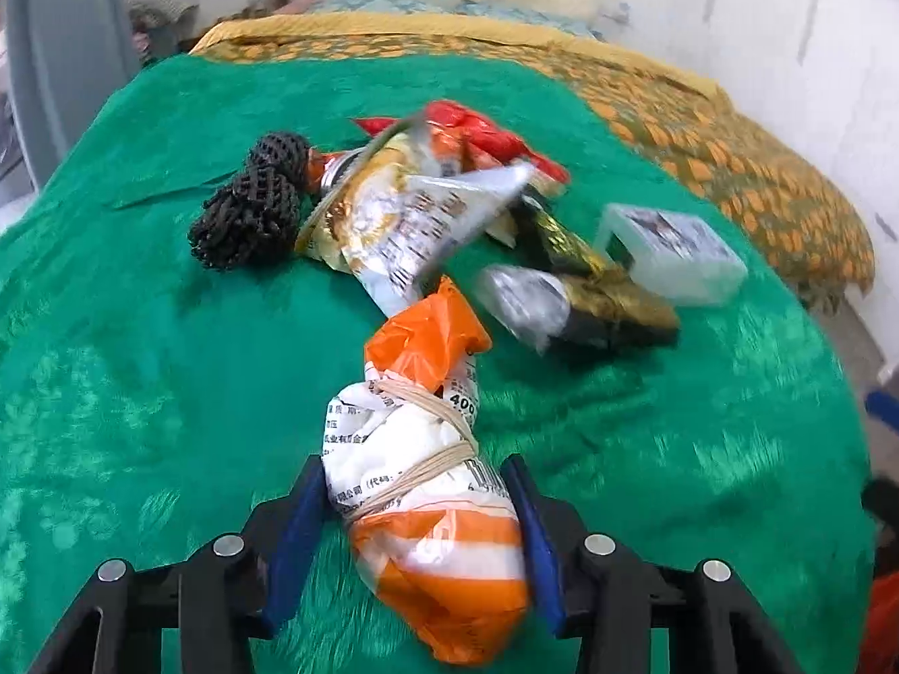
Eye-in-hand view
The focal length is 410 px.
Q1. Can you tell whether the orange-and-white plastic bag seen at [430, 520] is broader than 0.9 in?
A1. Yes.

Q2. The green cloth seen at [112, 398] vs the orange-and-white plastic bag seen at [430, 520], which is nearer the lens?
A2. Pretty sure it's the orange-and-white plastic bag.

